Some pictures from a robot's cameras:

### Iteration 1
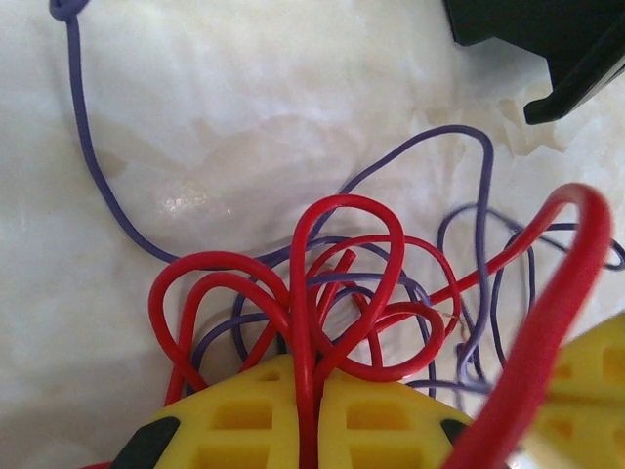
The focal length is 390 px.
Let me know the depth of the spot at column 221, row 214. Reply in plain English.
8.8 cm.

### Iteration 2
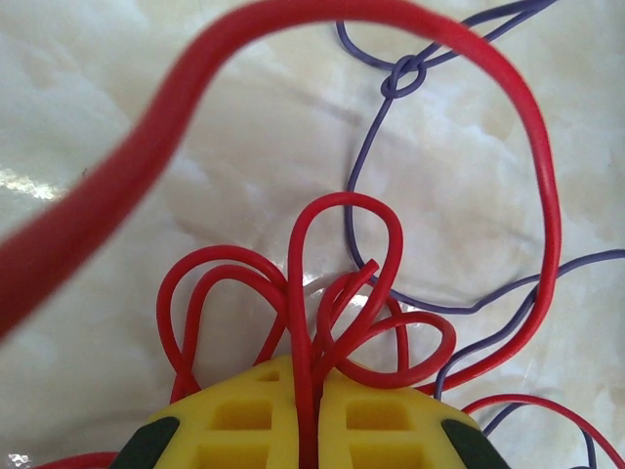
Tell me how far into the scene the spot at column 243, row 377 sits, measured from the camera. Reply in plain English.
About 8.0 cm from the camera.
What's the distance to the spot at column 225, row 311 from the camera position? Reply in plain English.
It's roughly 8.9 cm from the lens.
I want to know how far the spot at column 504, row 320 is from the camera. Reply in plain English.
Maybe 11.8 cm.

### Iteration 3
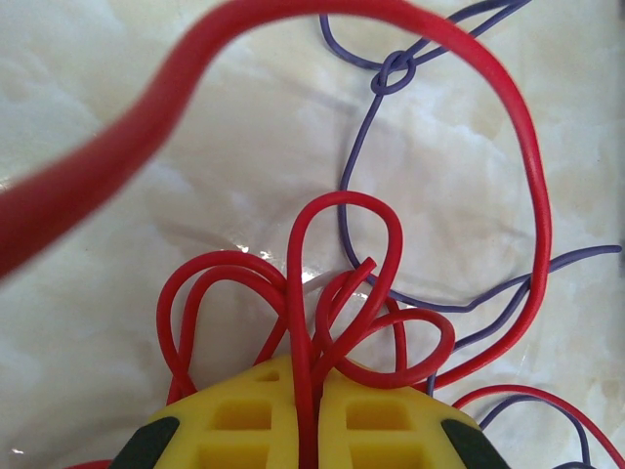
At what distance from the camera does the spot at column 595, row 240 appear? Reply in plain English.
Somewhere near 13.1 cm.
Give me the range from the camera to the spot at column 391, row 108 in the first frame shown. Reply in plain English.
Roughly 10.9 cm.
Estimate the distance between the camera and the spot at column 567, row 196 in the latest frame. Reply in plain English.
It's 12.5 cm away.
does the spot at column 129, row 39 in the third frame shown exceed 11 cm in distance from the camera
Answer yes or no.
no
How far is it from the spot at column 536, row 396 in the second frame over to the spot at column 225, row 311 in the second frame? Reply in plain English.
Around 10.5 cm.
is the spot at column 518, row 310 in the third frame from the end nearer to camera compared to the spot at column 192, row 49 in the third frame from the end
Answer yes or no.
no
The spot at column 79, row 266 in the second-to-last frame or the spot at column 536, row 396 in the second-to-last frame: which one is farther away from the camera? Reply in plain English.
Looks like the spot at column 536, row 396 in the second-to-last frame.
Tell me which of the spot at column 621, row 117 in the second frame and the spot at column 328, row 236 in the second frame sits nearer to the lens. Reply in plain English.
Looks like the spot at column 328, row 236 in the second frame.
